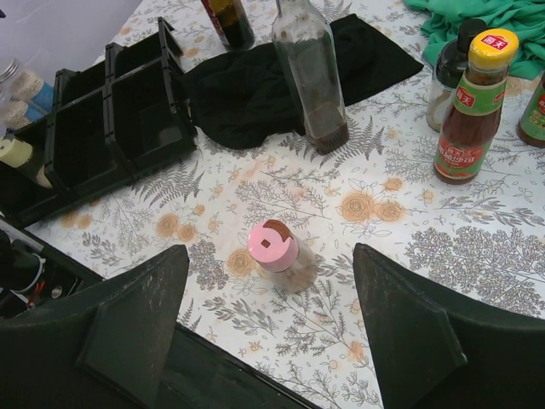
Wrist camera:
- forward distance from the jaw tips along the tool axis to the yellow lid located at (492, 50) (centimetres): 18.0
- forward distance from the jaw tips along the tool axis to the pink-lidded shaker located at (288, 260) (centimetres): 9.7
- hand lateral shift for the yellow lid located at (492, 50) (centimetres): right: 17.2
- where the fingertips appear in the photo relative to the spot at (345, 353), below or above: above
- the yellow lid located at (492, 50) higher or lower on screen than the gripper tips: higher
